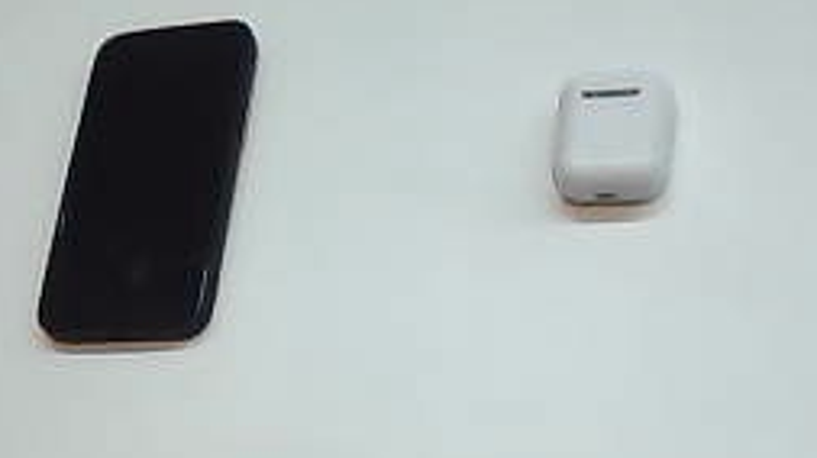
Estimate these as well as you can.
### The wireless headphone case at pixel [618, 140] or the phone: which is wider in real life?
phone

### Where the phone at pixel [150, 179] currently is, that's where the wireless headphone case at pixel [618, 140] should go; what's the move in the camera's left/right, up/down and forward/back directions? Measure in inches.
7.3 left, then 0.3 down, then 3.3 forward

